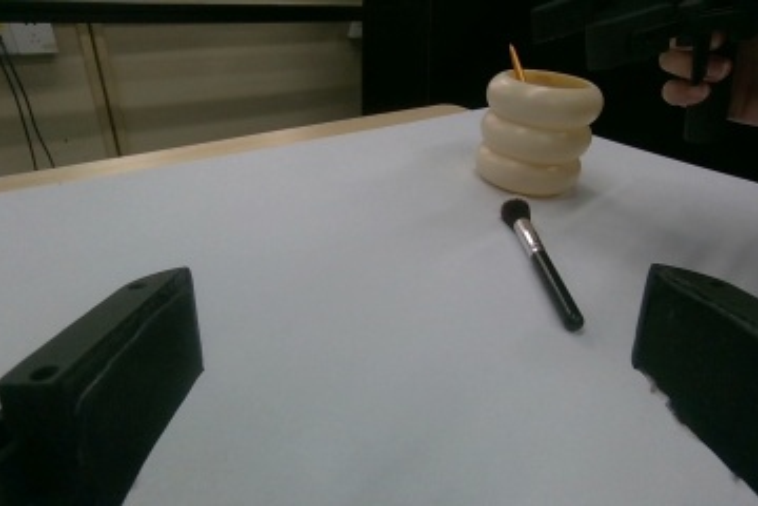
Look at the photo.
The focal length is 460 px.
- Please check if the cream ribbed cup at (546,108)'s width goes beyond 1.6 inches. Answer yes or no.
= Yes
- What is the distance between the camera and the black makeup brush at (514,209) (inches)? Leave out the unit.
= 14.7
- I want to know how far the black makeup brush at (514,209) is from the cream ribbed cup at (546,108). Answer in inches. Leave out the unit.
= 3.6
